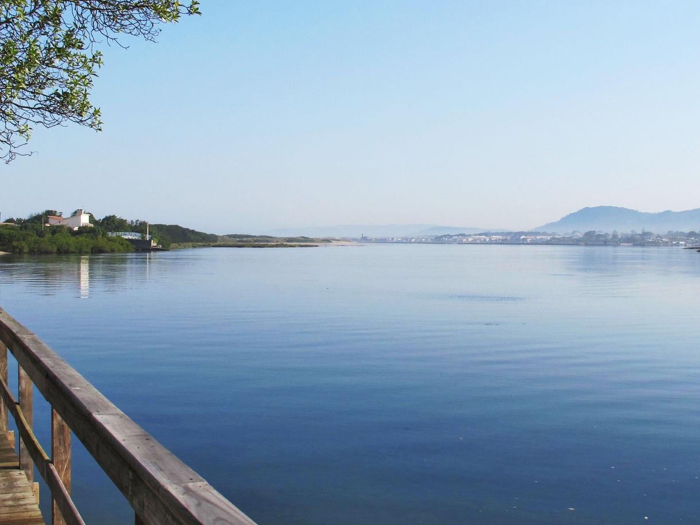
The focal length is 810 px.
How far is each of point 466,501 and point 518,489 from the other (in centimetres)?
79

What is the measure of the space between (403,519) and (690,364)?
12931 mm

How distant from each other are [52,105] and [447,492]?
6574 mm

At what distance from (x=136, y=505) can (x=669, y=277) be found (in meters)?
69.8

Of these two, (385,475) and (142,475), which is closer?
(142,475)

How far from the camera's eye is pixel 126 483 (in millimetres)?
3091

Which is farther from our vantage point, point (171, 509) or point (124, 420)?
point (124, 420)

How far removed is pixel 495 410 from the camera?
1400cm

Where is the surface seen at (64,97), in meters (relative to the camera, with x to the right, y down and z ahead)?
(-3.42, -1.98, 9.80)

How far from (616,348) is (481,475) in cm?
1307

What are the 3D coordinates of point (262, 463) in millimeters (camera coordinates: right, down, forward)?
(-1156, 2656, 10860)

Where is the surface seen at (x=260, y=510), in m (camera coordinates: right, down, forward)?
(-0.99, 2.74, 9.07)

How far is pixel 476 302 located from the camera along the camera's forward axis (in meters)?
37.9

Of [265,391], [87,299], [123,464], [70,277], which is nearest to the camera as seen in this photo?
[123,464]

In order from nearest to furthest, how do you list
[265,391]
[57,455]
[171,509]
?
[171,509], [57,455], [265,391]

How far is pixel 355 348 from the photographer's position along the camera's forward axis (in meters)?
21.8

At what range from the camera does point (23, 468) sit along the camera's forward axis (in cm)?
678

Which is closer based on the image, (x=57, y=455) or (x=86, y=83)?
(x=57, y=455)

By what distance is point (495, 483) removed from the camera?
985 cm

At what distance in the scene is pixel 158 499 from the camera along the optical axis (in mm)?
2650

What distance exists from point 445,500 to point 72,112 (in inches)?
253

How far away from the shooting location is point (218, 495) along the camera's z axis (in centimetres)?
252

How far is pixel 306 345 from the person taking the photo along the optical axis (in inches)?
882
